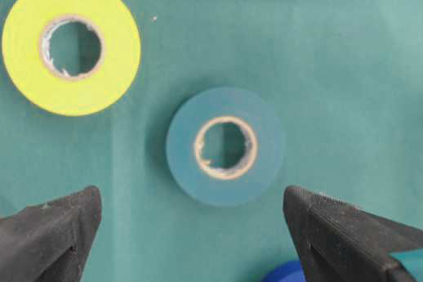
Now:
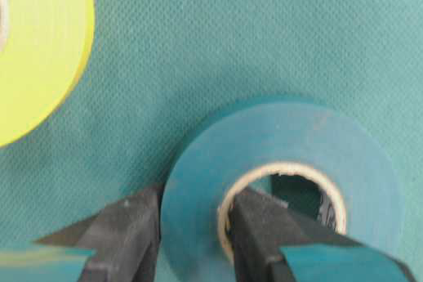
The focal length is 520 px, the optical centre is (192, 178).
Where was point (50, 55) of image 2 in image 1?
[121, 69]
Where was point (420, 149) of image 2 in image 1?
[300, 129]
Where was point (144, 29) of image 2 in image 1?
[163, 62]
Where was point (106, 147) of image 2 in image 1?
[140, 120]
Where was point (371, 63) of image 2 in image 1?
[273, 84]
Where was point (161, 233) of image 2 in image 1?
moved
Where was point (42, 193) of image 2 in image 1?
[105, 143]
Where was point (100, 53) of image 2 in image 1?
[140, 72]
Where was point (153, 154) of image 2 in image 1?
[163, 125]
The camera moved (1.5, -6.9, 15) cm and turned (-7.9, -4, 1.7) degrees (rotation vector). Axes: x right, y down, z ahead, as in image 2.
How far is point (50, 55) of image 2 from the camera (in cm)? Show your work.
Same point in image 1: (121, 69)
Lens distortion: small
Without the rotation = (121, 69) rotated by (7.9, 4, -1.7) degrees = (151, -6)
Shift in x = 151 − 50 = 101 px
Pixels from centre = 151 − 192 = -41 px
Depth = (focal length × move right − pixels from centre × move ahead) ÷ shift = (520 × 1.5 − (-41) × 15) ÷ 101 = (780 − (-615)) ÷ 101 = 1395 ÷ 101 = 13.8 cm
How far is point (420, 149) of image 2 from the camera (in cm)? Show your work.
Same point in image 1: (300, 129)
Lens distortion: small
Without the rotation = (300, 129) rotated by (7.9, 4, -1.7) degrees = (339, 50)
Shift in y = 50 − 149 = -99 px
Pixels from centre = 50 − 178 = -128 px
Depth = (focal length × move down − pixels from centre × move ahead) ÷ shift = (520 × (-6.9) − (-128) × 15) ÷ (-99) = (-3588 − (-1920)) ÷ (-99) = -1668 ÷ (-99) = 16.8 cm
